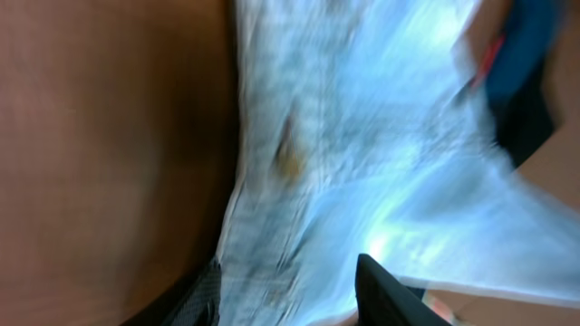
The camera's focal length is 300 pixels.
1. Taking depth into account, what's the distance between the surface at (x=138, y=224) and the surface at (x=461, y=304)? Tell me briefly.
Best guess: 935 mm.
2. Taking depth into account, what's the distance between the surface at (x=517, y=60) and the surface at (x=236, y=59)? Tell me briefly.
Best guess: 570 mm.
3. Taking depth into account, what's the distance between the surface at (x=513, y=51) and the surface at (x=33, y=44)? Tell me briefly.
Best guess: 635 mm.
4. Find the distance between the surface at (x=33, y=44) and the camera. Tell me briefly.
Its depth is about 95 mm.
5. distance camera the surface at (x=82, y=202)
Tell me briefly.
The camera is 122 mm from the surface at (x=82, y=202).
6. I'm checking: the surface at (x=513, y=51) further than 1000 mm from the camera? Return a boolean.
False
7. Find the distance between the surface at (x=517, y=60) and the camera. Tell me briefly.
Maybe 508 mm.
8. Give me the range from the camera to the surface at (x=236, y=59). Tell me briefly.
About 152 mm from the camera.
